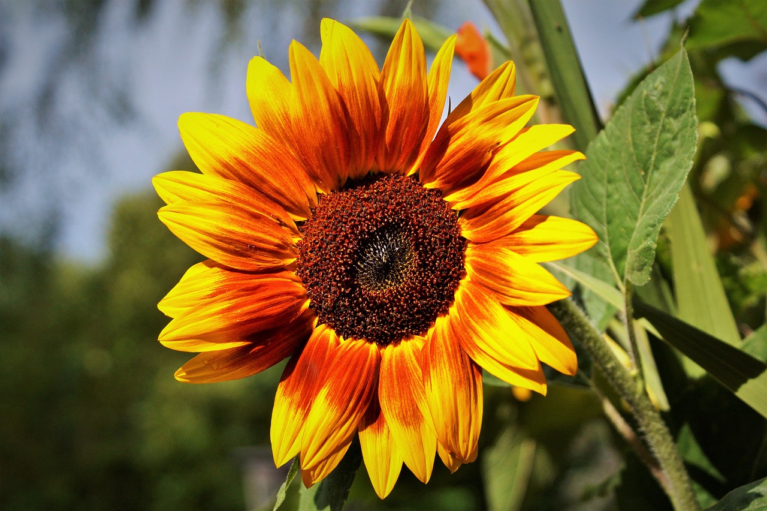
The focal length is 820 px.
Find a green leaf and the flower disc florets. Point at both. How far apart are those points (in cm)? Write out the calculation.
Green leaf: at (640, 169), depth ≈ 25.8 cm
Flower disc florets: at (380, 258), depth ≈ 29.0 cm
Gap across the image ≈ 8.6 cm
Depth gap = 29.0 - 25.8 = 3.2 cm
Total distance = √(gap across the image² + depth gap²) = √(8.6² + 3.2²) = 9.2 cm
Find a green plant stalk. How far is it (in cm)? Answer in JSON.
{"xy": [632, 335], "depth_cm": 26.5}
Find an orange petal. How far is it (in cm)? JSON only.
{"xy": [353, 89], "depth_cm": 25.9}
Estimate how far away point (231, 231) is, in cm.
26.3
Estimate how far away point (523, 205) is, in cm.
24.8
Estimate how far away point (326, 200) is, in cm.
28.3
